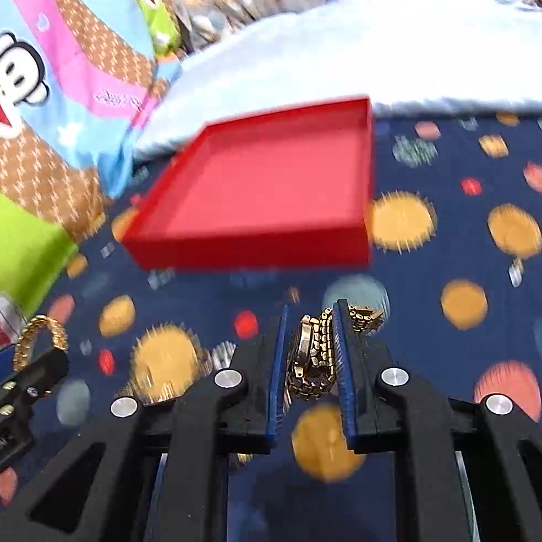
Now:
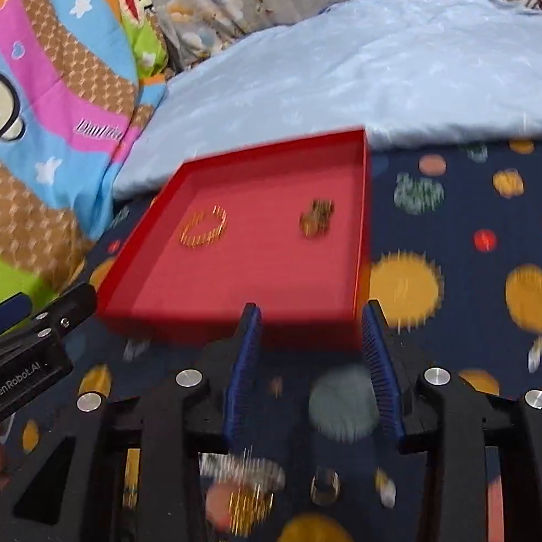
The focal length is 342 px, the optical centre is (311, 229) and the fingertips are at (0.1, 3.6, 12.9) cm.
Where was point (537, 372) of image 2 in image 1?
[520, 287]
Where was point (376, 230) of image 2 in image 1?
[379, 177]
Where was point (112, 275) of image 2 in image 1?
[136, 219]
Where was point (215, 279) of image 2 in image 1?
[237, 215]
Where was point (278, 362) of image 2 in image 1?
[295, 274]
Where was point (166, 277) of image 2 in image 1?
[191, 213]
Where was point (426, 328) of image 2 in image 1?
[422, 249]
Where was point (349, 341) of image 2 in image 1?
[358, 254]
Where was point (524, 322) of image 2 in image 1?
[505, 246]
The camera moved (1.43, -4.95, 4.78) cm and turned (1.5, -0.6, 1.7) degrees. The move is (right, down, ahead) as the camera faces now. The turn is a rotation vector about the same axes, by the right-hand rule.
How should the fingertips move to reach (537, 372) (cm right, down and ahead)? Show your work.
In image 1: (520, 287)
Lens distortion: too large to triangulate
Depth by eye ~ 17.2 cm
Right of the camera ~ 14.8 cm
Down from the camera ~ 9.3 cm
Offset = (right, down, depth) - fingertips = (14.8, 9.3, 17.2) - (0.1, 3.6, 12.9) = (14.7, 5.7, 4.3) cm
Between the fingers? no
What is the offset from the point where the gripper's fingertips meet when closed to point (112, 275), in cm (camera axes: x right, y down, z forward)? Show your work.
In image 1: (136, 219)
Lens distortion: too large to triangulate
Depth by eye ~ 29.1 cm
Right of the camera ~ -19.4 cm
Down from the camera ~ 4.5 cm
Offset = (right, down, depth) - fingertips = (-19.4, 4.5, 29.1) - (0.1, 3.6, 12.9) = (-19.5, 0.9, 16.2) cm
Between the fingers? no
